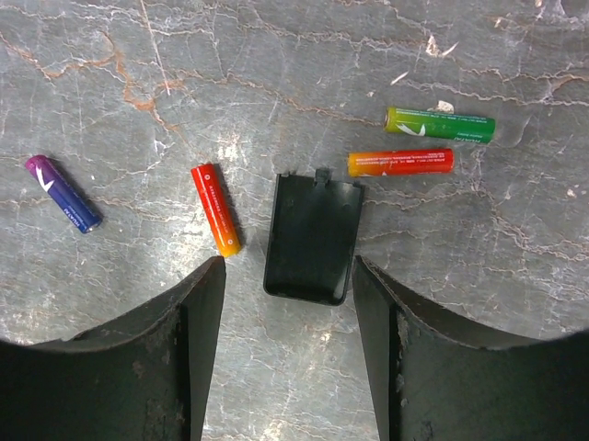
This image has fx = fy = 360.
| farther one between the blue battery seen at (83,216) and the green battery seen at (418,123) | blue battery |
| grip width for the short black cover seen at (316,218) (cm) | 3.8 |
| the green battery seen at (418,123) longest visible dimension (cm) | 4.2 |
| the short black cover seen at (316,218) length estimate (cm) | 6.1 |
